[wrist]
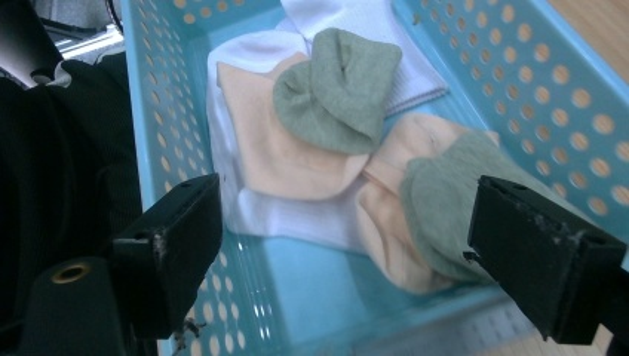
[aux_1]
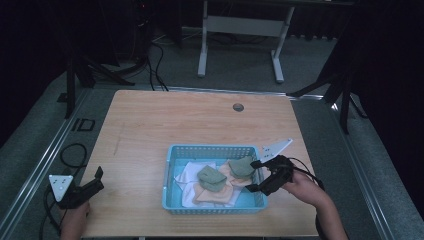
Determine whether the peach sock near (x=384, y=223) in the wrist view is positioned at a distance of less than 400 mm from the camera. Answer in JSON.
{"result": true}
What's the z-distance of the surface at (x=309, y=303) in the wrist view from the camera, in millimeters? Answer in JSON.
{"result_mm": 193}
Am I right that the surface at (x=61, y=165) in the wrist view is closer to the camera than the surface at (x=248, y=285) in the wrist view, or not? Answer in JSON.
{"result": false}
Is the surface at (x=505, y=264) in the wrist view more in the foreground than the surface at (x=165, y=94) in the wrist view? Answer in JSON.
{"result": true}
